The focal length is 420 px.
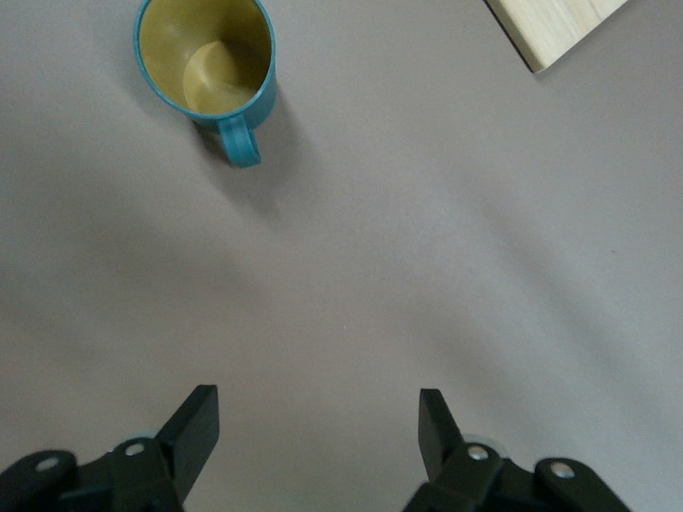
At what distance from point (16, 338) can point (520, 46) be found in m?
0.496

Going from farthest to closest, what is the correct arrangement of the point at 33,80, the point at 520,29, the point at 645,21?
the point at 645,21
the point at 520,29
the point at 33,80

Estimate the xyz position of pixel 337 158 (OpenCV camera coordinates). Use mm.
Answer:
(-6, -88, 357)

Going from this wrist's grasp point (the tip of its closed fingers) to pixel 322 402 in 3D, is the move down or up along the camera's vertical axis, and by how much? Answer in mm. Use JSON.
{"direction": "down", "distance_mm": 70}

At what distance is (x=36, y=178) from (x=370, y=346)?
0.312 m

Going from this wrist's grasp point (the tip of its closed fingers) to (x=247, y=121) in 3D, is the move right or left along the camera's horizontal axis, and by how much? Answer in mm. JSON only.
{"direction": "left", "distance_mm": 57}

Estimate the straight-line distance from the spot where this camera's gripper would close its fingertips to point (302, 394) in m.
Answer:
0.228

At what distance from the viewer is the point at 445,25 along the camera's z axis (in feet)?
1.155

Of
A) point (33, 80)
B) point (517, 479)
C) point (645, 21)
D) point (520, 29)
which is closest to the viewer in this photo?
point (517, 479)

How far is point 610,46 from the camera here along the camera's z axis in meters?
0.372

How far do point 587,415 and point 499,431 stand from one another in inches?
3.80

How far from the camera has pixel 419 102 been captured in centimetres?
35.9

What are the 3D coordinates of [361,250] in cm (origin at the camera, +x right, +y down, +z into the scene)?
(1.5, -0.9, 37.0)

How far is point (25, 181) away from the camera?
326 millimetres

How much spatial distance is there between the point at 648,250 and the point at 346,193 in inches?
12.09

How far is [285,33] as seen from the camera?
337mm

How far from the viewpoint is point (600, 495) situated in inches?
3.62

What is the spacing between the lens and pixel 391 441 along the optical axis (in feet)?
1.314

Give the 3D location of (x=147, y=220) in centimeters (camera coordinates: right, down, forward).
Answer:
(-16.4, -3.4, 34.3)

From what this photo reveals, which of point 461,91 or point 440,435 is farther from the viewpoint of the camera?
point 461,91

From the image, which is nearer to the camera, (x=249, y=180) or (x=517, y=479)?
(x=517, y=479)

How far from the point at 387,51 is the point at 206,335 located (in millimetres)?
291

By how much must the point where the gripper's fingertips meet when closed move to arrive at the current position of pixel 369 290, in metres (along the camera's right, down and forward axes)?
(0.033, -0.035, 0.212)

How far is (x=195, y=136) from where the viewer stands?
33.9cm

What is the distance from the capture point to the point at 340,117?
352mm

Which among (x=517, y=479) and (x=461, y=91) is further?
(x=461, y=91)

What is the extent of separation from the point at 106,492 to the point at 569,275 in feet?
1.344
